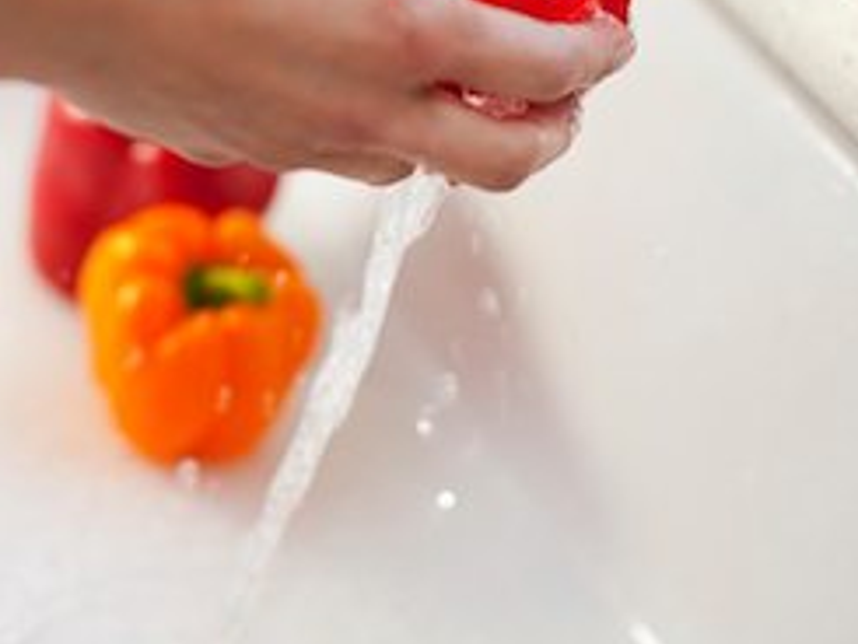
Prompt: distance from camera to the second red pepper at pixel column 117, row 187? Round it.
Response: 125 cm

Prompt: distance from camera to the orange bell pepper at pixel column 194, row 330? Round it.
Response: 120 cm

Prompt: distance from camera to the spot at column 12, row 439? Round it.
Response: 117 cm

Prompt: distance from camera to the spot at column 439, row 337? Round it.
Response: 123 cm

